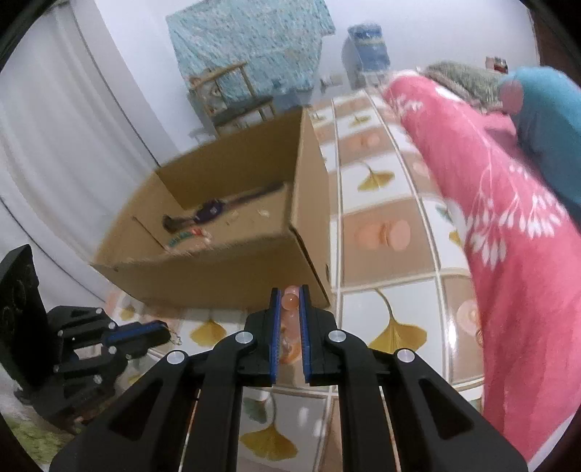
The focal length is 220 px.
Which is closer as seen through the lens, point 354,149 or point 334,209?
point 334,209

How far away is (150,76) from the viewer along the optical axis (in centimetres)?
109.6

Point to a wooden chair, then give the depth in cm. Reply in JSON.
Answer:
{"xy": [232, 97], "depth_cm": 160.5}

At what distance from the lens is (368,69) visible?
3.790ft

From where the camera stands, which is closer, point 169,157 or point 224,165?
point 224,165

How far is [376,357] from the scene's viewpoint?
0.231ft

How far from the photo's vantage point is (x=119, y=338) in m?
0.119

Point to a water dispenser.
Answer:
(366, 51)

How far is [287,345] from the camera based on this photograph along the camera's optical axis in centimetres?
19.2

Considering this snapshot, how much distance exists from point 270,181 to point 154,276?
235 millimetres

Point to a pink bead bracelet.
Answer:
(291, 301)

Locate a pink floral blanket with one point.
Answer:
(508, 232)

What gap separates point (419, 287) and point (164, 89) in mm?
1965

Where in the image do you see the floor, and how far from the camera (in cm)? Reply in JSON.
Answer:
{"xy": [378, 232], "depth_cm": 22.3}

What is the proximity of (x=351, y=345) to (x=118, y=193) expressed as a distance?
5.366 ft

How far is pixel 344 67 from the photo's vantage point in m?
1.338

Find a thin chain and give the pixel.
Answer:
(177, 337)

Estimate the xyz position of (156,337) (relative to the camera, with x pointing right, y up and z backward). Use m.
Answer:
(-0.099, -0.074, -0.136)

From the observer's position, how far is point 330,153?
1.192 feet

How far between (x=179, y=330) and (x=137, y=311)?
11.9 cm

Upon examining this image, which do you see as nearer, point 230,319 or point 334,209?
point 230,319

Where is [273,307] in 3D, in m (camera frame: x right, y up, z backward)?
(-0.006, -0.031, -0.099)

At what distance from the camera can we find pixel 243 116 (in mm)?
1156
